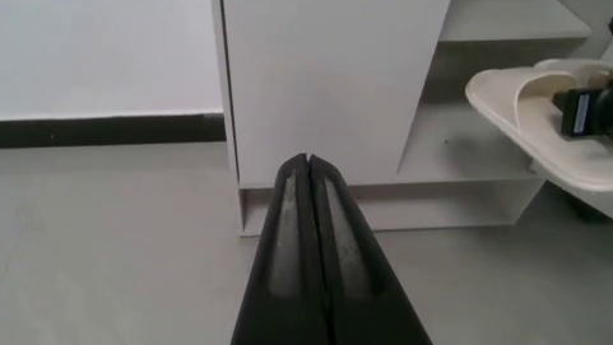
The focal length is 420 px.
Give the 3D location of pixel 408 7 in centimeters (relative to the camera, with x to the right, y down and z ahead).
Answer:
(9.8, -16.2, 41.6)

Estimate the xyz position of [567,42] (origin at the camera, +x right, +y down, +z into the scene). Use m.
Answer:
(0.340, -0.170, 0.568)

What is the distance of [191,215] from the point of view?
678 mm

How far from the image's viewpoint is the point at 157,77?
694mm

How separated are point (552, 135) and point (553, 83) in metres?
0.06

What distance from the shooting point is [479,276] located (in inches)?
26.11

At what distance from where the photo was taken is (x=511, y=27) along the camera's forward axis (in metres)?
0.52

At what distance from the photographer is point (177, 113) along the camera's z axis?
744 mm

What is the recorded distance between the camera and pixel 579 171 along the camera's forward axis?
13.84 inches

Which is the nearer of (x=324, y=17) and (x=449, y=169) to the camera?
(x=324, y=17)

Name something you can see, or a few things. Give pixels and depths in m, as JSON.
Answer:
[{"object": "white slippers", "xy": [549, 131], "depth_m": 0.387}]

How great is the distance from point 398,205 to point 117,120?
520 mm

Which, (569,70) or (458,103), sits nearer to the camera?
(569,70)

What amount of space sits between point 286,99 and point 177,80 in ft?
1.04

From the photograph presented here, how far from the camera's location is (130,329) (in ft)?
1.81

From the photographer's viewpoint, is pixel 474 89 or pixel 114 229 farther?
pixel 114 229

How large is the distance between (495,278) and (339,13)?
0.49 meters

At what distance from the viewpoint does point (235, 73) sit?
435 millimetres
